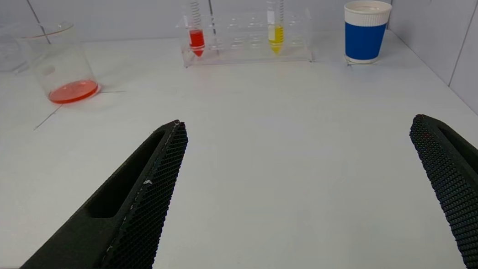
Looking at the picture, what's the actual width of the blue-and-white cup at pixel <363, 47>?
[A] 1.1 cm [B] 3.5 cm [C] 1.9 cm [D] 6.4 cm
[D]
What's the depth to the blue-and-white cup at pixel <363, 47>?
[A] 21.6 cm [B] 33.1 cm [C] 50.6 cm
[C]
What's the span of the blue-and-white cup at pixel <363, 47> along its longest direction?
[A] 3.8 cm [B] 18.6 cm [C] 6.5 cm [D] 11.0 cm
[D]
